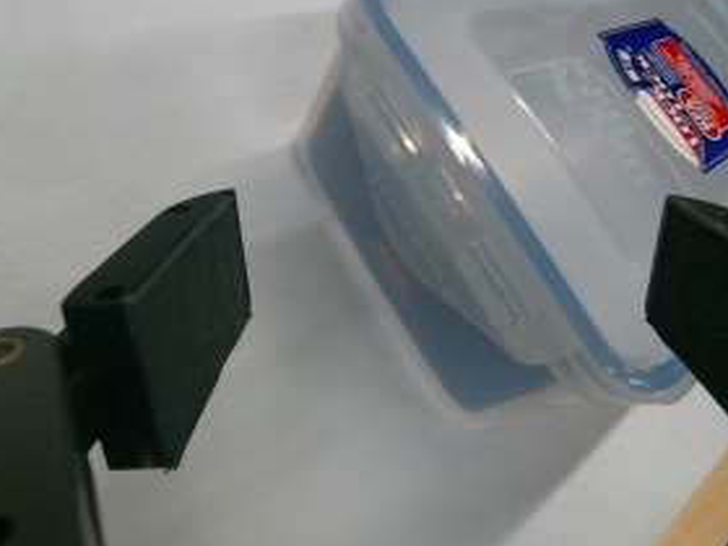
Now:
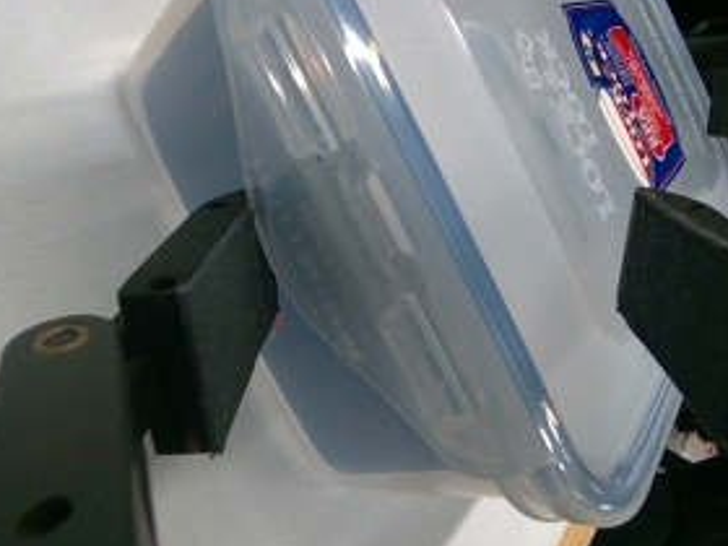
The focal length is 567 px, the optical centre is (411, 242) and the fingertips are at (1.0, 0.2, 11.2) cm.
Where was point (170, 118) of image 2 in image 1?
[325, 162]
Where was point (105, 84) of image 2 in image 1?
[284, 147]
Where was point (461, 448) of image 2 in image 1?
[520, 343]
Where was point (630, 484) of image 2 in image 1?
[671, 375]
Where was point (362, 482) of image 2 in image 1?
[490, 413]
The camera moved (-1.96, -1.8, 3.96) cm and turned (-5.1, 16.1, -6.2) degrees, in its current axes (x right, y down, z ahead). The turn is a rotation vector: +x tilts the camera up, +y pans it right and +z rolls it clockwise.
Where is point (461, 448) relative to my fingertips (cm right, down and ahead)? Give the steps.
In image 1: (520, 343)
Lens distortion: small
Without the rotation = (520, 343) rotated by (5.1, -16.1, 6.2) degrees = (351, 293)
Shift in y = 293 - 448 = -155 px
Pixels from centre = 293 - 242 = 51 px
Depth = (focal length * move down - pixels from centre * move ahead) / shift = (567 * (-1.8) - 51 * 3.96) / (-155) = (-1020.6 - 201.96) / (-155) = -1222.56 / (-155) = 7.9 cm
Right of the camera = (x - centre x) * depth / focal length = (461 - 411) * 7.9 / 567 = 0.7 cm
Down from the camera = (y - centre y) * depth / focal length = (448 - 242) * 7.9 / 567 = 2.9 cm
Offset = (right, down, depth) - fingertips = (0.7, 2.9, 7.9) - (1.0, 0.2, 11.2) = (-0.3, 2.7, -3.3) cm
Would closing now pinch that exact spot? maybe
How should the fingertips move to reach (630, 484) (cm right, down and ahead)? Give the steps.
In image 1: (671, 375)
Lens distortion: small
Without the rotation = (671, 375) rotated by (5.1, -16.1, 6.2) degrees = (482, 331)
Shift in y = 331 - 484 = -153 px
Pixels from centre = 331 - 242 = 89 px
Depth = (focal length * move down - pixels from centre * move ahead) / shift = (567 * (-1.8) - 89 * 3.96) / (-153) = (-1020.6 - 352.44) / (-153) = -1373.04 / (-153) = 9.0 cm
Right of the camera = (x - centre x) * depth / focal length = (630 - 411) * 9.0 / 567 = 3.5 cm
Down from the camera = (y - centre y) * depth / focal length = (484 - 242) * 9.0 / 567 = 3.8 cm
Offset = (right, down, depth) - fingertips = (3.5, 3.8, 9.0) - (1.0, 0.2, 11.2) = (2.5, 3.6, -2.2) cm
Would closing now pinch that exact spot? no
